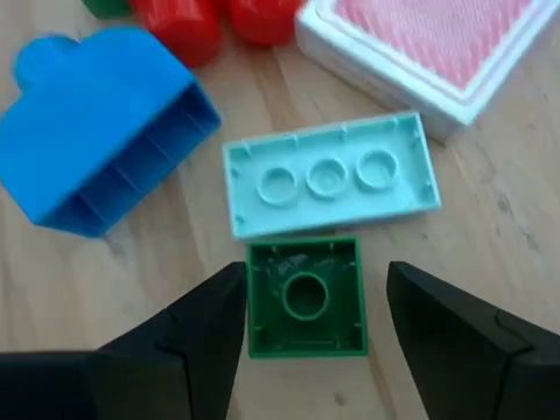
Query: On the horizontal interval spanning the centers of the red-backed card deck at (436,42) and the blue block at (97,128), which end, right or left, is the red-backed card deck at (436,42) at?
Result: right
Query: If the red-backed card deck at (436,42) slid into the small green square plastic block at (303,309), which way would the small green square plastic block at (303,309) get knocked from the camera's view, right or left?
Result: left
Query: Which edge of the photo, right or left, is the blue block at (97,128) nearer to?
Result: left
